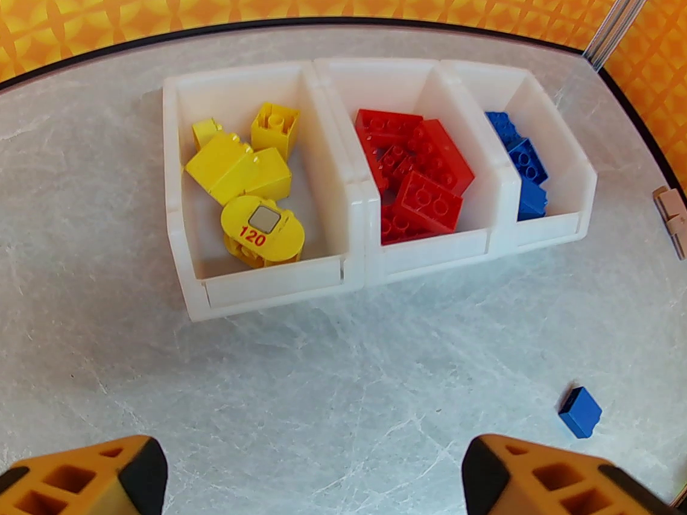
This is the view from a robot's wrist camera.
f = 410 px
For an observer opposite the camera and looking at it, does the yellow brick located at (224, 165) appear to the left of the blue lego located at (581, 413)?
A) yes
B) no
B)
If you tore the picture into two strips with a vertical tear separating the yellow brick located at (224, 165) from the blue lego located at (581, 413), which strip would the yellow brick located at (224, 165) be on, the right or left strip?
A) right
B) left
B)
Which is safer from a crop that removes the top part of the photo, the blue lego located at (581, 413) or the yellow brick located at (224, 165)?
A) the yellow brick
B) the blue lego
B)
